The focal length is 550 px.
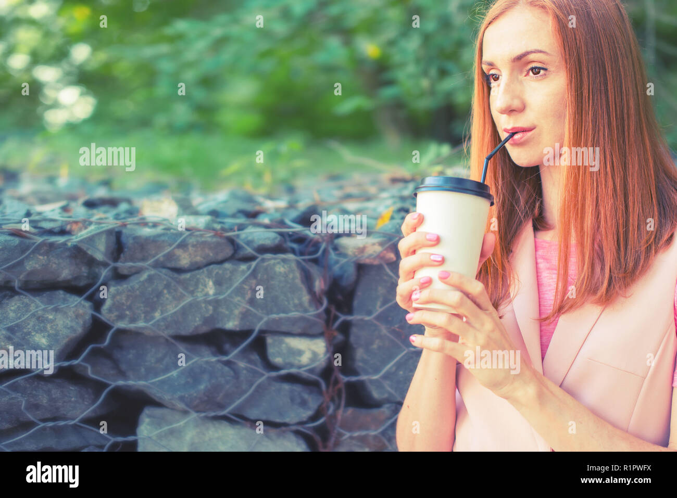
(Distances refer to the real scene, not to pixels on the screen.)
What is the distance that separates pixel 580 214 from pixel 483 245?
20 cm

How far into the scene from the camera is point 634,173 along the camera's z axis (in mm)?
942

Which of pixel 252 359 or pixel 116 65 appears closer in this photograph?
pixel 252 359

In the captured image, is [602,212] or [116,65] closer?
[602,212]

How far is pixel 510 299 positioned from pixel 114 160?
2195mm

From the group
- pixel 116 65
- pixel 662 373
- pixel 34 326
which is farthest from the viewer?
pixel 116 65

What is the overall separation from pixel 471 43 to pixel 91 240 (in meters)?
2.06

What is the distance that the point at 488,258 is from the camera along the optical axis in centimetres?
106

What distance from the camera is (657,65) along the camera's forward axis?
131 inches

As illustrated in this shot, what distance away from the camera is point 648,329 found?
0.86m

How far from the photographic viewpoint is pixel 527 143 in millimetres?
948

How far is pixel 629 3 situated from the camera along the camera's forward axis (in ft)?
10.3

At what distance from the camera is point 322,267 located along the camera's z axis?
3.92 feet

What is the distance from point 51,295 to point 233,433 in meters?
0.48

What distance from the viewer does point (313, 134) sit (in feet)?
19.5

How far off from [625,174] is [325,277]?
612 millimetres

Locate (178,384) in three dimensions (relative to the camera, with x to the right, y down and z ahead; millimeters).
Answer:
(-334, 284, 1143)

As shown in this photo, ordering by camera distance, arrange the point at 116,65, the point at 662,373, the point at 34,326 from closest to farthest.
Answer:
the point at 662,373, the point at 34,326, the point at 116,65

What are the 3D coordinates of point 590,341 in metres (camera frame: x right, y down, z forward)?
(0.41, 0.15, 0.89)

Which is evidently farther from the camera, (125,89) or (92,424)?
(125,89)

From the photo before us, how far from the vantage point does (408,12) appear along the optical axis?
2.79m

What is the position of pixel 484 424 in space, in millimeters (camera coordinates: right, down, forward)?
(253, 304, 943)

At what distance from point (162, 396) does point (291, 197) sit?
0.80 m
